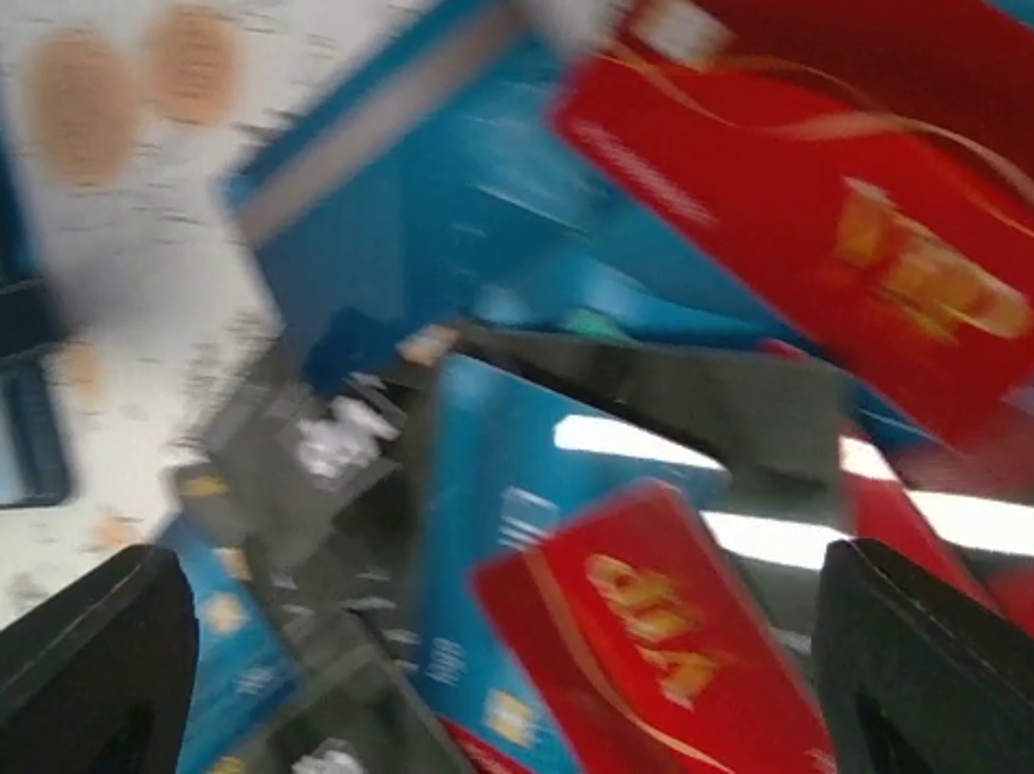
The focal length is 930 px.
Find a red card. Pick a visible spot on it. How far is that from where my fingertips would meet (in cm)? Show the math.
Where the fingertips would meet: pixel (513, 593), depth ~ 9.5 cm
Red card: pixel (926, 180), depth ~ 13.7 cm
Forward = object depth - fingertip depth = 13.7 - 9.5 = 4.2 cm
Right of the fingertips ~ 6.2 cm
Down from the fingertips ~ -4.6 cm
Distance = sqrt(forward**2 + right**2 + down**2) = sqrt(4.2**2 + 6.2**2 + (-4.6)**2) = 8.8 cm
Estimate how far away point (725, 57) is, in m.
0.148
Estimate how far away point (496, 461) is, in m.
0.179
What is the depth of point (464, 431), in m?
0.182
